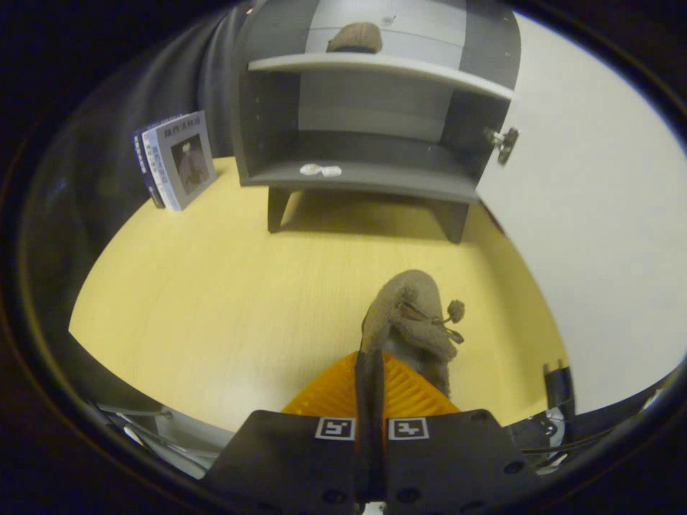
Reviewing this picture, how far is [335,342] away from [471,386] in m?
0.178

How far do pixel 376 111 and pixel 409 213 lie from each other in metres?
0.313

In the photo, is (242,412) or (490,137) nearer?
(242,412)

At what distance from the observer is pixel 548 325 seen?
10.02 inches

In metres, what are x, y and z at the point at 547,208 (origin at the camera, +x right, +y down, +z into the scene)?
(0.198, -0.060, 0.163)

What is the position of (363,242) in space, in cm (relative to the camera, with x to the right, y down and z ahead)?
(3.3, -2.8, 38.2)

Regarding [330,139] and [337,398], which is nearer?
[337,398]

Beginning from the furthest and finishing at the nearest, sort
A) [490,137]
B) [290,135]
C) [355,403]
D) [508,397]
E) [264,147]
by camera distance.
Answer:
[290,135] > [264,147] > [490,137] > [508,397] > [355,403]

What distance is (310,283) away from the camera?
12.69 inches

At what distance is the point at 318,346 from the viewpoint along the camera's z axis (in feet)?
0.834

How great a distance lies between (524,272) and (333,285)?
346 mm

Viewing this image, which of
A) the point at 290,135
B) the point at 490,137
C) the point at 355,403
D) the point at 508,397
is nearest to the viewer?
the point at 355,403

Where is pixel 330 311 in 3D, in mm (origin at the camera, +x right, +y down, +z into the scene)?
(-17, 78, 289)

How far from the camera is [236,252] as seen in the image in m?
0.367

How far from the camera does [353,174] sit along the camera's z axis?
0.304 metres

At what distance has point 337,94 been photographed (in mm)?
428

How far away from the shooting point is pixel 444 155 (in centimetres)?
41.7

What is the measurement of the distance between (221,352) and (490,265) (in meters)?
0.442

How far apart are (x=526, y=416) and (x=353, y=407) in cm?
28.2

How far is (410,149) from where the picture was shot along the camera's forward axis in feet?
1.383

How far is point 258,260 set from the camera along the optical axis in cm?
35.4

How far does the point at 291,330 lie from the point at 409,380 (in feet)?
0.640

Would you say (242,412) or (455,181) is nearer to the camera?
(242,412)
